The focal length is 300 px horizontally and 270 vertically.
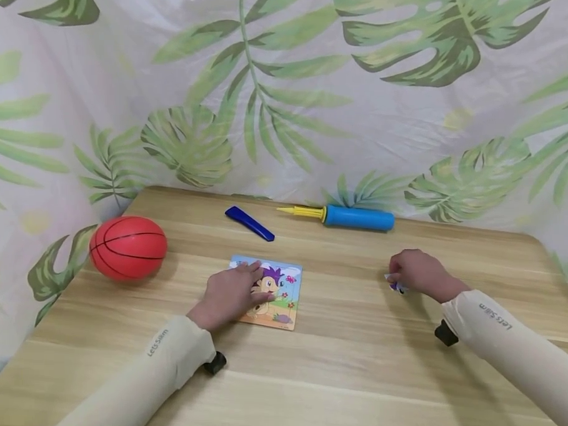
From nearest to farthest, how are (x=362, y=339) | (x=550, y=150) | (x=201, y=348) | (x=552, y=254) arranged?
(x=201, y=348)
(x=362, y=339)
(x=550, y=150)
(x=552, y=254)

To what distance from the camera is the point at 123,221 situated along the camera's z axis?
0.52m

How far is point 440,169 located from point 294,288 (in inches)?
16.29

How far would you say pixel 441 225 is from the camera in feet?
2.54

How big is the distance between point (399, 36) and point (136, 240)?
1.847 ft

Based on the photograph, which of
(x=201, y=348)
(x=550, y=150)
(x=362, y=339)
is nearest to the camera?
(x=201, y=348)

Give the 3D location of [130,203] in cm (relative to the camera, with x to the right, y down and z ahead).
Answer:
(-38.4, -2.8, 75.0)

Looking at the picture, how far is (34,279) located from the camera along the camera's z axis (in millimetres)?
496

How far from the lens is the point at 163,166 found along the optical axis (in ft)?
2.43

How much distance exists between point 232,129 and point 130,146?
0.26 metres

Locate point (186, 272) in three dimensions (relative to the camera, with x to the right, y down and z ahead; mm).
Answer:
(-193, 130, 597)

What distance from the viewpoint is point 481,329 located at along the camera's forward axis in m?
0.42

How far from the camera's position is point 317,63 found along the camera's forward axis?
1.695 ft

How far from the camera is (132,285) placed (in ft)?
1.87

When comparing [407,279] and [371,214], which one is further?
[371,214]

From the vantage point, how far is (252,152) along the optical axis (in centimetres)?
65.5

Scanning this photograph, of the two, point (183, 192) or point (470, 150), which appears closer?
point (470, 150)

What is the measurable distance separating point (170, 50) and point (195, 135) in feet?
0.58

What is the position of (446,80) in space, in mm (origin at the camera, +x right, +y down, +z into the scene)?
(267, -243, 500)

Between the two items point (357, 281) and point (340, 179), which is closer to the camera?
point (357, 281)

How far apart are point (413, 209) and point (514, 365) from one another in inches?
16.94

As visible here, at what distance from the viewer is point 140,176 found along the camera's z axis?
75.5cm

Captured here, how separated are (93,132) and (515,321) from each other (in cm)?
80.6
